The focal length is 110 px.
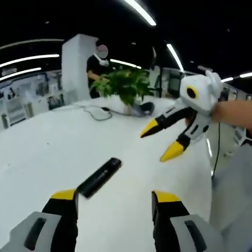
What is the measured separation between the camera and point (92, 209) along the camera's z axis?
175 mm

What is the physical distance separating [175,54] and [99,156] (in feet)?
15.27

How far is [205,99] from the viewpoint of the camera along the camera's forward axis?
0.530 feet

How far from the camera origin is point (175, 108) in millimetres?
228

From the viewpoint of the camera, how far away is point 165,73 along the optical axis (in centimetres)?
380.7

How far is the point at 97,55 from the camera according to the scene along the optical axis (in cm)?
124.8

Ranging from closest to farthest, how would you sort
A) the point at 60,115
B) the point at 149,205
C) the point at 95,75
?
the point at 149,205 < the point at 60,115 < the point at 95,75

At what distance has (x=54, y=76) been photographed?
9.031 ft

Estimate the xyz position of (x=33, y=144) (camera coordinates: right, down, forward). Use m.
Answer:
(-0.410, 0.074, 0.363)

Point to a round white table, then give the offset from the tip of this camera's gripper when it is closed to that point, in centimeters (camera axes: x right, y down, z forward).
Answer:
[21,157], offset (-38.7, 5.2, 15.5)

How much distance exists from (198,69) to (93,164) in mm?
4868

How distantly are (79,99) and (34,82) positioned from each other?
1608 mm

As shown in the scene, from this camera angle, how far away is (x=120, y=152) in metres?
0.37

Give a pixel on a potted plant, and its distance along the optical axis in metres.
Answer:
(124,86), 0.623 metres

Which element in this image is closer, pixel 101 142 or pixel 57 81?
pixel 101 142

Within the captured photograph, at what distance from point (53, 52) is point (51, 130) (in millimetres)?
4114

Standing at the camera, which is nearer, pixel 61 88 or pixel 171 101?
pixel 171 101

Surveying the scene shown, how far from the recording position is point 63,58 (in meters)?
2.61

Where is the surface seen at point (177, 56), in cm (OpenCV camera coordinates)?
(202.9, -272.7, 337.8)
